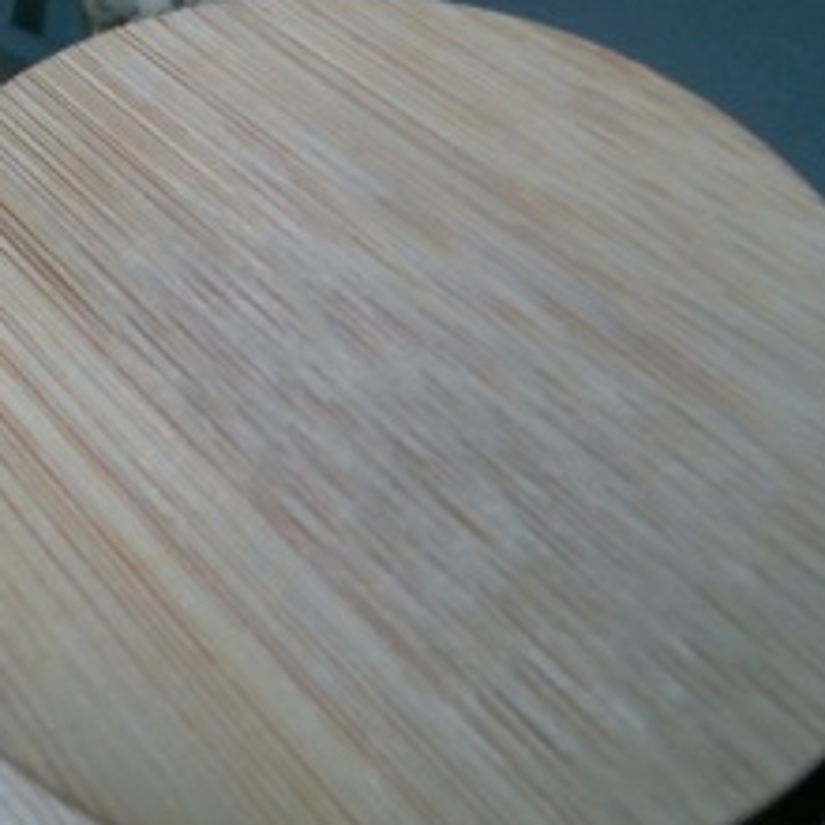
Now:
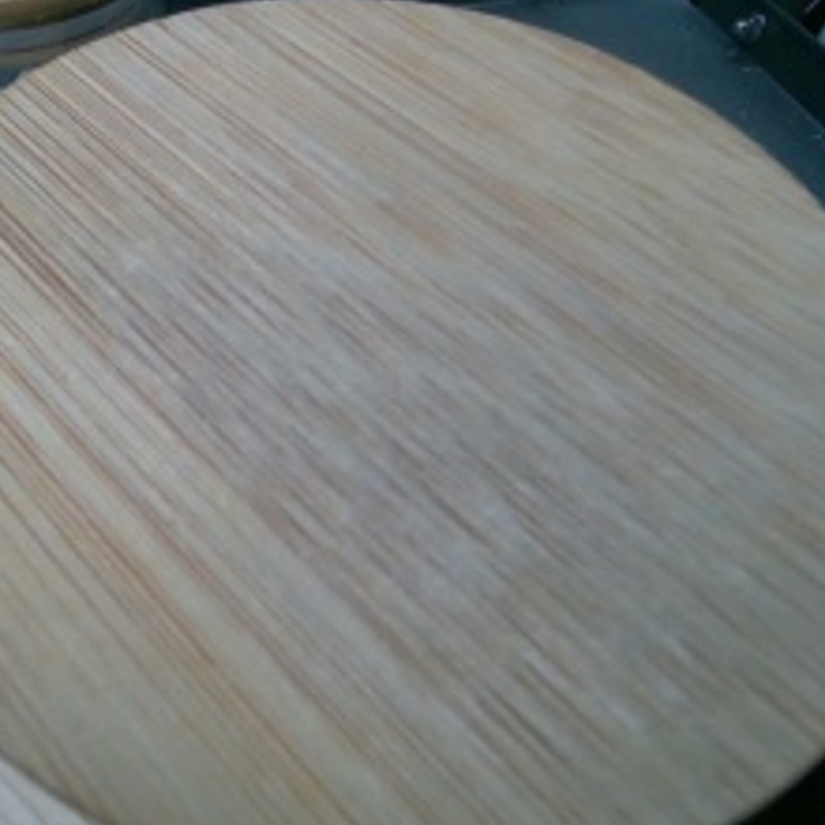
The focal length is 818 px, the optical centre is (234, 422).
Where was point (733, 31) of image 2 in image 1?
out of view
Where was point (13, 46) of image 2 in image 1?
out of view
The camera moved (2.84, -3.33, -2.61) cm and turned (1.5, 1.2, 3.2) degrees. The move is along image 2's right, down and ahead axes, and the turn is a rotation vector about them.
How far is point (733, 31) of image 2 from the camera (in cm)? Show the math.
Same point in image 1: out of view, so can't triangulate
Estimated depth ≈ 29.4 cm
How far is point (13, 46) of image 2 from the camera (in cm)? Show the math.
Same point in image 1: out of view, so can't triangulate
Estimated depth ≈ 17.4 cm
